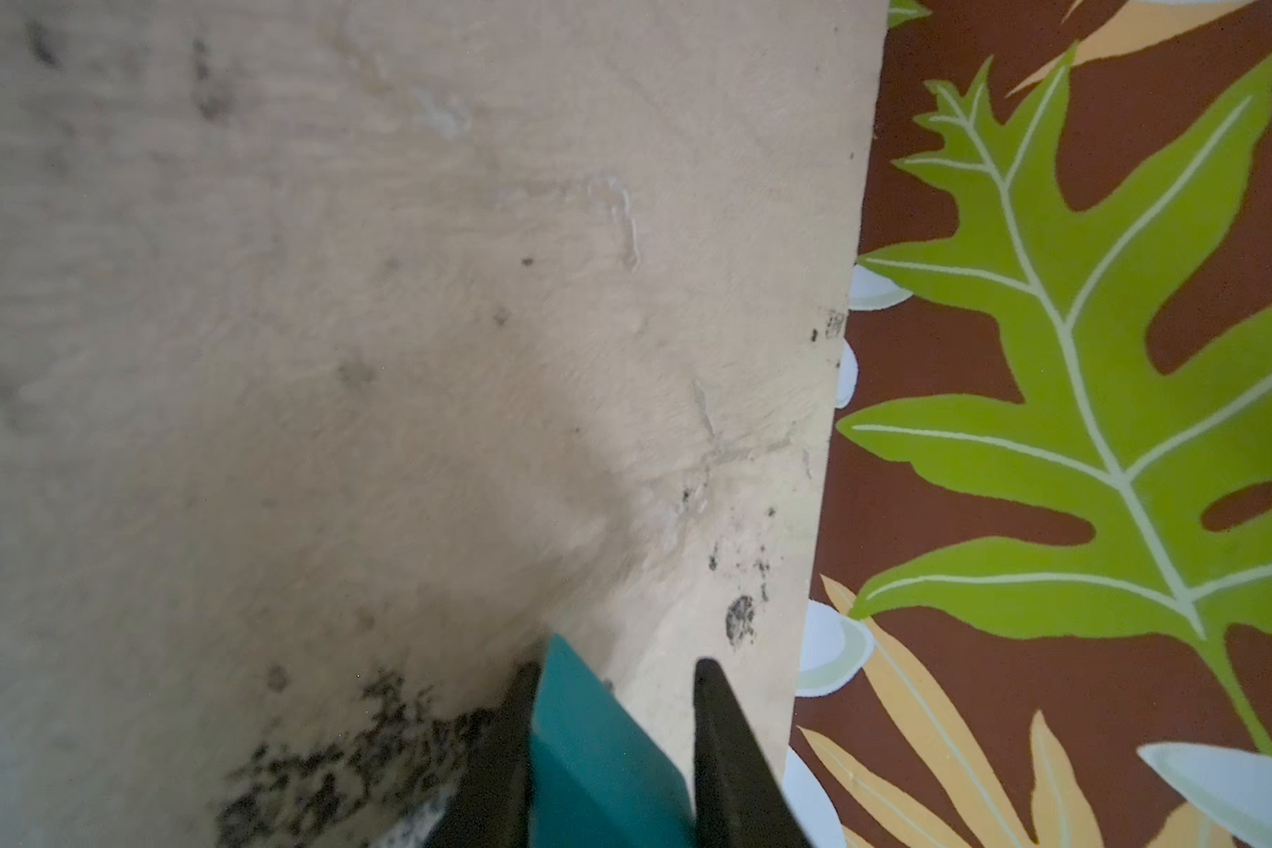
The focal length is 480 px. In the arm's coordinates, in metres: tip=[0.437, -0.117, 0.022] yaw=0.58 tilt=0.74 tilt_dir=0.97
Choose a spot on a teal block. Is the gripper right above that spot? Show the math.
Teal block: at (593, 764)
Going straight down, the gripper lands at: (593, 685)
Gap right in the image ≈ -0.013 m
Gap up in the image ≈ 0.002 m
Image right, in the arm's axes = (cos(yaw), sin(yaw)) = (cos(0.58), sin(0.58)) = (0.836, 0.548)
Image up, in the arm's axes = (-sin(yaw), cos(yaw)) = (-0.548, 0.836)
Move = gap right * image right + gap up * image up = -0.013 * (0.836, 0.548) + 0.002 * (-0.548, 0.836) = (-0.012, -0.005) m
Goal = tip + move = (0.437, -0.117) + (-0.012, -0.005) = (0.425, -0.122) m
Distance to move = sqrt((-0.012)^2 + (-0.005)^2) = 0.013 m
Lined up (within 0.02 m)? 0.013 < 0.02, so yes
